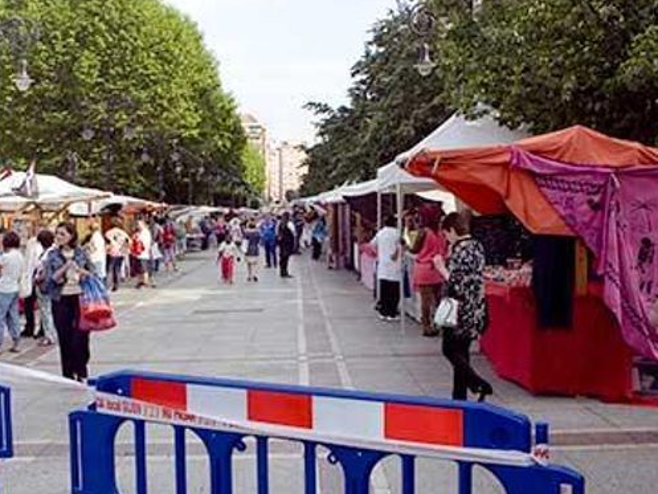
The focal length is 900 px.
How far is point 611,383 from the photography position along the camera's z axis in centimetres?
867

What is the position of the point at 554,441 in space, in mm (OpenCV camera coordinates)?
(1763, 1529, 7114)

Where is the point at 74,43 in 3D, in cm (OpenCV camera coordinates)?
(-1158, -929, 4069)

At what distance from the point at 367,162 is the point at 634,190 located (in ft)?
63.7

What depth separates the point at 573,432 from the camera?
7.37 metres

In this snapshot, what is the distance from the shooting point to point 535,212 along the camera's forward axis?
27.4 ft

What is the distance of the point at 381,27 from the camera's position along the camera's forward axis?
29000 millimetres

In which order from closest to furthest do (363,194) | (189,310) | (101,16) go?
(189,310) < (363,194) < (101,16)

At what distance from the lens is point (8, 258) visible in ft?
39.1

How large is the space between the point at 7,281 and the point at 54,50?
1223 inches

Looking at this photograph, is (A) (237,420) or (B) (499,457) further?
(A) (237,420)

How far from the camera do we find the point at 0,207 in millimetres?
19090

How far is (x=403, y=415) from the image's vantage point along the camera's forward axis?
3.24 metres

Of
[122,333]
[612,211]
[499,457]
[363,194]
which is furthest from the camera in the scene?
[363,194]

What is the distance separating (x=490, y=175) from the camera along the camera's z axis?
856 centimetres

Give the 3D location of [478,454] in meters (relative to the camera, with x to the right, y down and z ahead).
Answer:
(0.50, 0.70, 3.03)

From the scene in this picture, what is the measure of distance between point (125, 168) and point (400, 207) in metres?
32.8

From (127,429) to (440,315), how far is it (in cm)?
289

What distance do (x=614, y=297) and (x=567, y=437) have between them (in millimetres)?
1620

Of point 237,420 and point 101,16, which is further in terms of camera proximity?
point 101,16

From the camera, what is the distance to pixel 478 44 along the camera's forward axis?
46.4 feet

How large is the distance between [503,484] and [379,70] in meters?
26.4

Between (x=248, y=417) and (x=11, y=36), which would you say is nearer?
(x=248, y=417)
